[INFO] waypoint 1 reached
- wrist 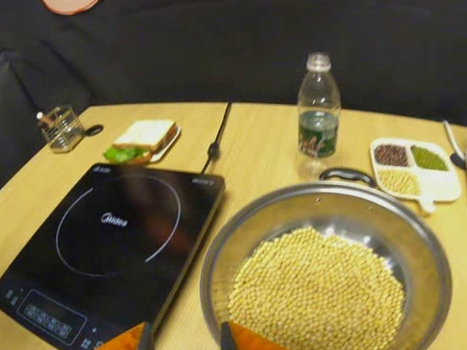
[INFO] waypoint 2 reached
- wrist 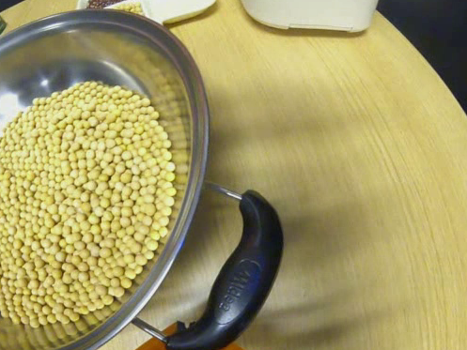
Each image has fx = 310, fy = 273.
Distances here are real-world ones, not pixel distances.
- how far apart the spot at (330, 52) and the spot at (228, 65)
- 9.3 centimeters
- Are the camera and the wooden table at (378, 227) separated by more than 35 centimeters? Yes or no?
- no
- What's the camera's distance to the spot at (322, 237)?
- 17.3 centimeters
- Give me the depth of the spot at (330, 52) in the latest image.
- 23.9 centimeters
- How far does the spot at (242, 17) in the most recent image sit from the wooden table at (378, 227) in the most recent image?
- 24.8 centimeters
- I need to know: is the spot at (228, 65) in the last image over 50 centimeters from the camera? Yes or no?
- no
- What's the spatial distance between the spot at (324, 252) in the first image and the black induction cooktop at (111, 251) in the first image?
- 26.5 centimeters
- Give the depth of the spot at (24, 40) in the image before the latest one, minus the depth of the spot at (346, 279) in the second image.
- 46.5 centimeters
